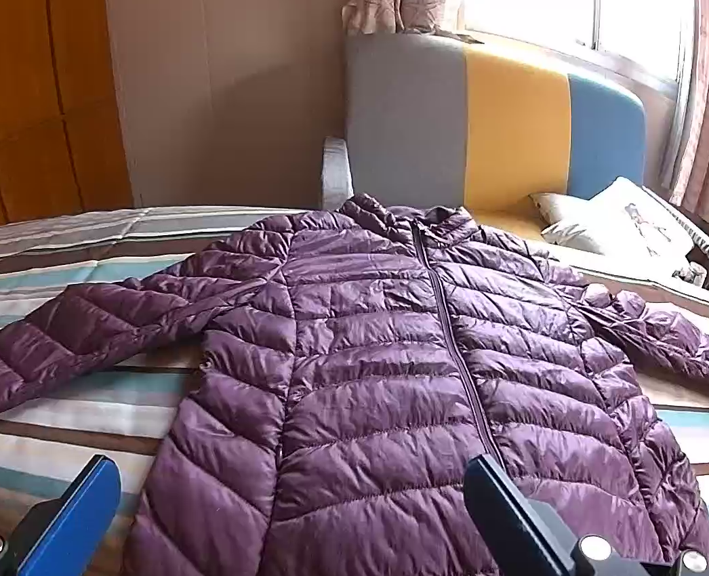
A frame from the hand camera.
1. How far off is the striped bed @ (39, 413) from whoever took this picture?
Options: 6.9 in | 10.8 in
10.8 in
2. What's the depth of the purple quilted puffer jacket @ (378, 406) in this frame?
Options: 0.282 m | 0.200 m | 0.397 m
0.282 m
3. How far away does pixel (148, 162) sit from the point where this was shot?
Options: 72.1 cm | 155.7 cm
155.7 cm
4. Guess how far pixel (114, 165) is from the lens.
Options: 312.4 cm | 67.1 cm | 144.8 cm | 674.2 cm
144.8 cm
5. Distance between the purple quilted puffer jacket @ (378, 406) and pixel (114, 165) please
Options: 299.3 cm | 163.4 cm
163.4 cm
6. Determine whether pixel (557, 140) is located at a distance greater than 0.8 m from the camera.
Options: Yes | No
Yes
